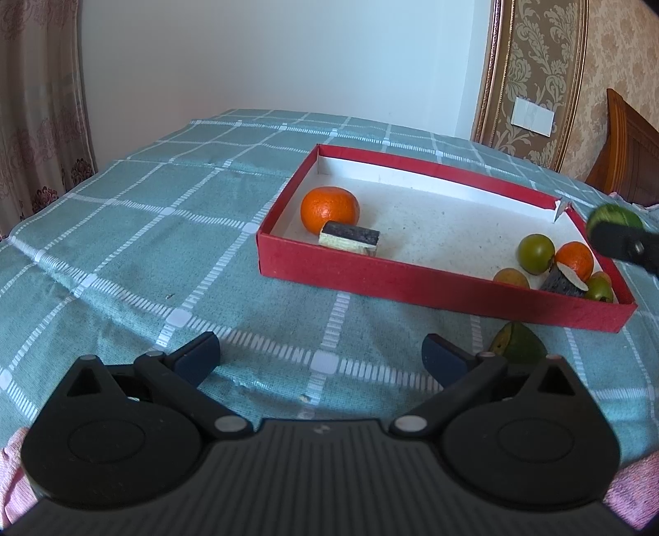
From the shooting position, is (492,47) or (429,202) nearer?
(429,202)

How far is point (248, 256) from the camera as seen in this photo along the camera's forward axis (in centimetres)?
21.7

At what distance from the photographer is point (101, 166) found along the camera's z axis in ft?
2.712

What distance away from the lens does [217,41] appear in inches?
25.64

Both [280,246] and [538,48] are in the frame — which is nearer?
[280,246]

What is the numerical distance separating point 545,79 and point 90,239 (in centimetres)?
111.0

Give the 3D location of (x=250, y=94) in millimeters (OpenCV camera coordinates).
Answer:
(-198, -469, 757)

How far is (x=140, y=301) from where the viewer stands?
17.2 centimetres

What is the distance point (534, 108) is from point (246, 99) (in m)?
0.861

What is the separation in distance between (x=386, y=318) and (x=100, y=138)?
3.505ft

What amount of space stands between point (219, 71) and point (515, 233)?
0.823 meters

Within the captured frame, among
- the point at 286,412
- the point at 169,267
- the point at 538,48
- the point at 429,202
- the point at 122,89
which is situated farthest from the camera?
the point at 122,89

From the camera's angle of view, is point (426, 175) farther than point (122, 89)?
No

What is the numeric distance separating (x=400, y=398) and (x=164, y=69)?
0.961m

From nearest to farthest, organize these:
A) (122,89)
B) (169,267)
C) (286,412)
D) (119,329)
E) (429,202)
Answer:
1. (286,412)
2. (119,329)
3. (169,267)
4. (429,202)
5. (122,89)

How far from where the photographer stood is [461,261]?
0.229 metres

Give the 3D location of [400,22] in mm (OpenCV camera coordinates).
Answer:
(216, -652, 634)

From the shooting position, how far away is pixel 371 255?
7.14 inches

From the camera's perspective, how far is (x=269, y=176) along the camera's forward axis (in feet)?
1.087

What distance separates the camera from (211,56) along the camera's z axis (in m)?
0.676

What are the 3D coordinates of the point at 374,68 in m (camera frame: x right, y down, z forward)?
(0.146, -0.532, 0.721)

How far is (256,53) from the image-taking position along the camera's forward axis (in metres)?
0.686

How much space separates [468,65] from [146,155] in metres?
0.862
